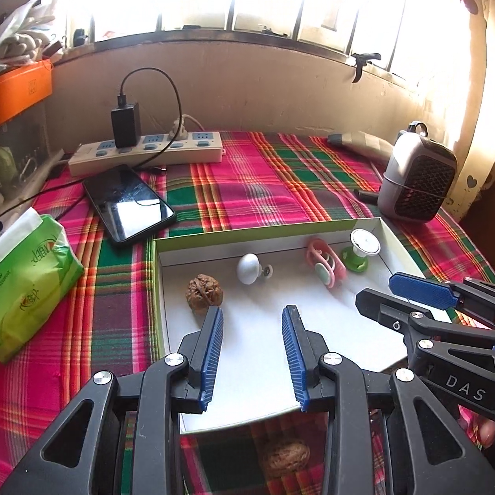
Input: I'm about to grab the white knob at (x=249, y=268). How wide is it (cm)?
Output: 2.1cm.
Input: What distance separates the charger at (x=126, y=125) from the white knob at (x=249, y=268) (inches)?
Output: 11.2in.
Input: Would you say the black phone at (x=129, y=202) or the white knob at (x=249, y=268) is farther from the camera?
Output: The black phone.
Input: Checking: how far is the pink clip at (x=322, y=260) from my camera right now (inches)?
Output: 8.4in.
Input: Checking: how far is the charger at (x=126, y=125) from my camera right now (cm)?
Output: 28.7cm.
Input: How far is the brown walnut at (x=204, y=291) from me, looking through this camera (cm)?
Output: 17.0cm.
